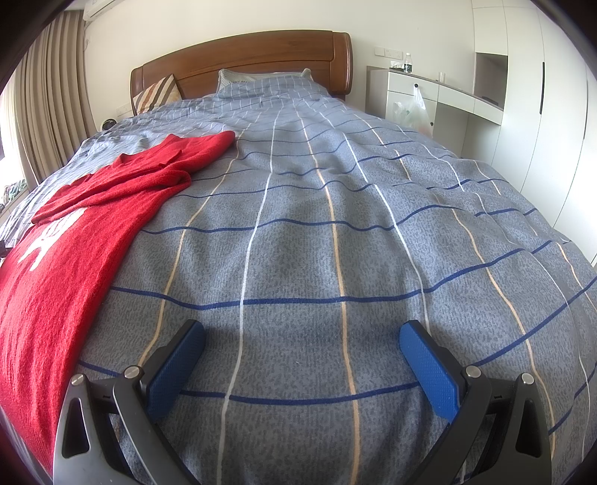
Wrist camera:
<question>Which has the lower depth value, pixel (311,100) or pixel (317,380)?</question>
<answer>pixel (317,380)</answer>
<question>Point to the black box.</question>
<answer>Not in the image.</answer>
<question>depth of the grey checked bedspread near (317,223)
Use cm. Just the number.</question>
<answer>13.8</answer>
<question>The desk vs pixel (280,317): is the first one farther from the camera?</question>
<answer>Yes.</answer>
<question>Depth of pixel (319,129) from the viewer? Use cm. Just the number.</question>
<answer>29.6</answer>
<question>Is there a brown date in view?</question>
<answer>No.</answer>
